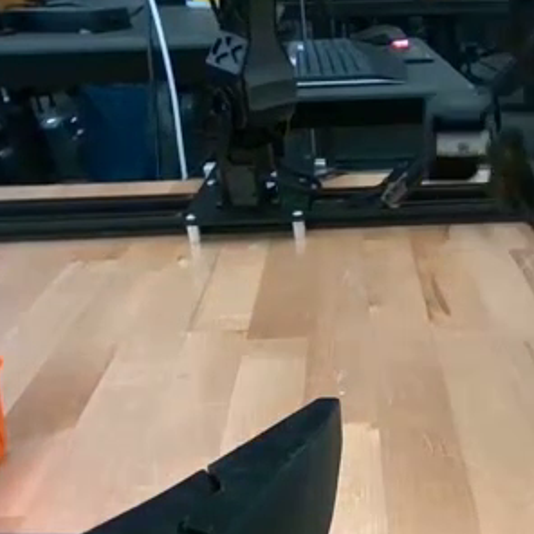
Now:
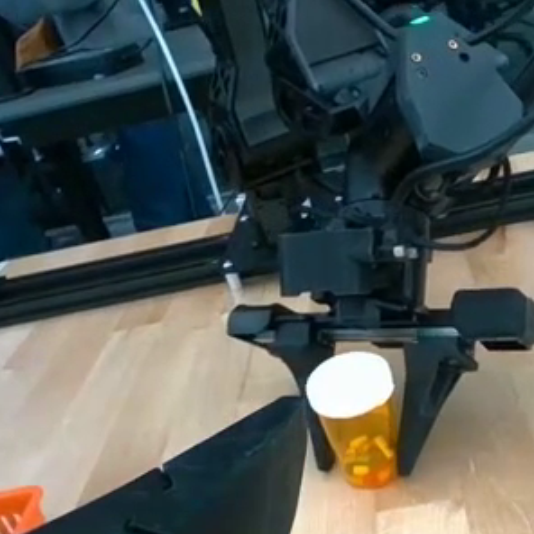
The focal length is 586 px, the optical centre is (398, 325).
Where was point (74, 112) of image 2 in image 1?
[54, 60]
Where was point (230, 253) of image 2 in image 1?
[193, 208]
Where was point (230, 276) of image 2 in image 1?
[190, 228]
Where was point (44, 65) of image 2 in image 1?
[27, 10]
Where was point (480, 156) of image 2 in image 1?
moved
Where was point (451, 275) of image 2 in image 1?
[395, 253]
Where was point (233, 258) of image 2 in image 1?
[196, 213]
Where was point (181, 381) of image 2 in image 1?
[133, 309]
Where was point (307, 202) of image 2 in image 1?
[274, 173]
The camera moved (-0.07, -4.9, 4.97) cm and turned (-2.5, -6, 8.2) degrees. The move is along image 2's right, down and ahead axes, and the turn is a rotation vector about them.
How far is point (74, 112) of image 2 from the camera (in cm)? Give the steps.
Same point in image 1: (54, 60)
Lens distortion: small
Without the rotation = (54, 60) rotated by (2.5, 6, -8.2) degrees = (93, 91)
Disparity in y = 91 - 112 = -21 px
Pixels from centre = 91 - 325 = -234 px
Depth = (focal length × move down - pixels from centre × move ahead) / disparity = (586 × (-4.9) - (-234) × 4.97) / (-21) = (-2871.4 - (-1162.98)) / (-21) = -1708.42 / (-21) = 81.4 cm
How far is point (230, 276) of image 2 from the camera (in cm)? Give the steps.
Same point in image 1: (190, 228)
Lens distortion: small
Without the rotation = (190, 228) rotated by (2.5, 6, -8.2) degrees = (242, 231)
Disparity in y = 231 - 276 = -45 px
Pixels from centre = 231 - 325 = -94 px
Depth = (focal length × move down - pixels from centre × move ahead) / disparity = (586 × (-4.9) - (-94) × 4.97) / (-45) = (-2871.4 - (-467.18)) / (-45) = -2404.22 / (-45) = 53.4 cm
